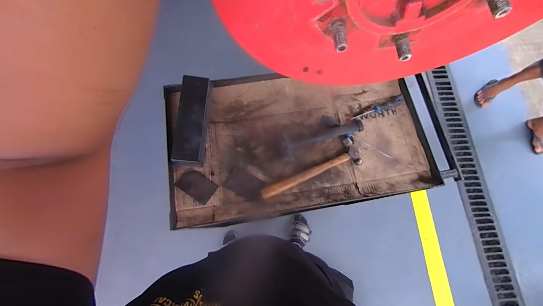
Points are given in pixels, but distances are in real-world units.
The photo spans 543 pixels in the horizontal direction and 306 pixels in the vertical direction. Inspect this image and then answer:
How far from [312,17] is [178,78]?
0.68 meters

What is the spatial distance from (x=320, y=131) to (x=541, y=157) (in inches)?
72.96

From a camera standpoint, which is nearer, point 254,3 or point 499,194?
point 254,3

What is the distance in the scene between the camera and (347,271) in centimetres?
136.5

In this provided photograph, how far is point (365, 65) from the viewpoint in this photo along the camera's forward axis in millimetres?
283

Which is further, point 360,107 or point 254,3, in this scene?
point 360,107

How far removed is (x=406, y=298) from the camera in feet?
4.30

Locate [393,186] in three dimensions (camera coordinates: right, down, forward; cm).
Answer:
(37.6, 10.3, 74.0)

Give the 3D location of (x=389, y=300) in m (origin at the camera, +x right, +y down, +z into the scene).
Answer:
(0.642, 0.800, 1.304)

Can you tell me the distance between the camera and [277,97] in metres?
0.82

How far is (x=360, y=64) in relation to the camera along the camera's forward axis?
11.11 inches

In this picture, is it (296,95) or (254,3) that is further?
(296,95)

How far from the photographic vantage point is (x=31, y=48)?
0.13 meters

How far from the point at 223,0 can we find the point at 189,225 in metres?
0.62

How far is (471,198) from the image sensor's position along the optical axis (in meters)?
1.60

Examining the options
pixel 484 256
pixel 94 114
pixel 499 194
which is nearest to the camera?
pixel 94 114

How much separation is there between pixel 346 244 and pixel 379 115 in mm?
889

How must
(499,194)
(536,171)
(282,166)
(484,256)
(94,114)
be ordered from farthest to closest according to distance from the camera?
1. (499,194)
2. (536,171)
3. (484,256)
4. (282,166)
5. (94,114)

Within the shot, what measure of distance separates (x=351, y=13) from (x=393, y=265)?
1.50 m

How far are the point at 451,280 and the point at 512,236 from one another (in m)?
0.62

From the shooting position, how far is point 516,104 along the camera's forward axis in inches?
68.60

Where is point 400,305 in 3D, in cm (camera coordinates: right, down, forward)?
(70.0, 82.4, 130.0)

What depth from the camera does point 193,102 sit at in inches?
28.59
